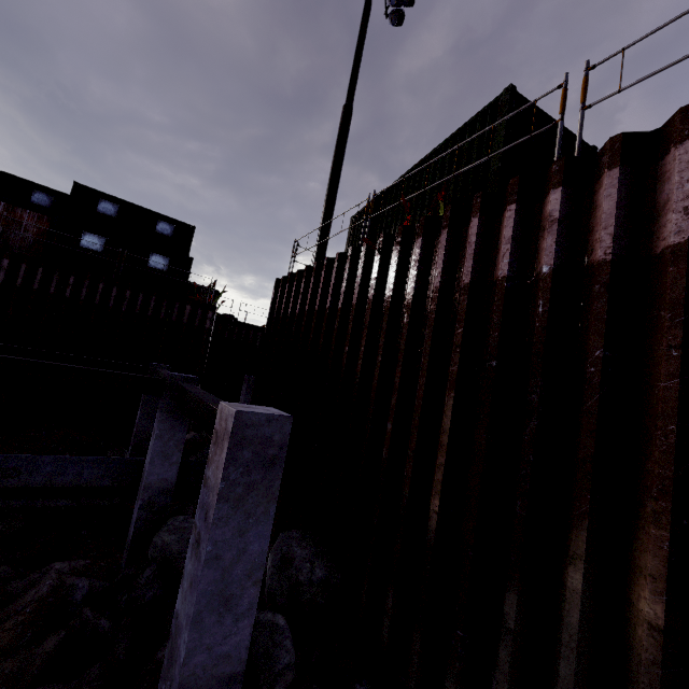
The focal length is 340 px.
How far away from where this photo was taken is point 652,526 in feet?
8.25

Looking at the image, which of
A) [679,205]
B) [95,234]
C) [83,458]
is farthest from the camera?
[95,234]

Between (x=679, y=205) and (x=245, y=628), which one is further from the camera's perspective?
(x=245, y=628)

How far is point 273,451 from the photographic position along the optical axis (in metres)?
3.46

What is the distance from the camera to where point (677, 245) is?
8.97 feet

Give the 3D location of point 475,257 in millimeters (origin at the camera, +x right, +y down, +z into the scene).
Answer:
(1667, -1105, 4391)

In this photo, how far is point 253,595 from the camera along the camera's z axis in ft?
11.0

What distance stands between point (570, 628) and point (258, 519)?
110 inches

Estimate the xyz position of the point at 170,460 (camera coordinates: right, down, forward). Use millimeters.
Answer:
(-3756, 2500, 7441)

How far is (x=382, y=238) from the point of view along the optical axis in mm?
6164

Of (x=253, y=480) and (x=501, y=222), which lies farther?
(x=501, y=222)

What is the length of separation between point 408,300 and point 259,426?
117 inches

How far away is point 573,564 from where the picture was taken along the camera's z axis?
2.86m

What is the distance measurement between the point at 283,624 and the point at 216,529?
6.26 ft

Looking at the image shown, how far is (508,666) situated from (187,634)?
2875mm

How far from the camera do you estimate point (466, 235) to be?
15.6 ft

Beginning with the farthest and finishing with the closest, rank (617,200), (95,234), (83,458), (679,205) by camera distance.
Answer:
(95,234), (83,458), (617,200), (679,205)

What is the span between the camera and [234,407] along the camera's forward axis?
3.41m

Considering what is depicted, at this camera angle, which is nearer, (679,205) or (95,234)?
(679,205)

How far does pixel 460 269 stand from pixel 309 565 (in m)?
4.86

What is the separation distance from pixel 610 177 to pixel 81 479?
36.6 feet

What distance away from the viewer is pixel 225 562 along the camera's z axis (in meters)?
3.20

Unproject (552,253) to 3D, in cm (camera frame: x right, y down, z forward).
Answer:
(215, -94, 355)
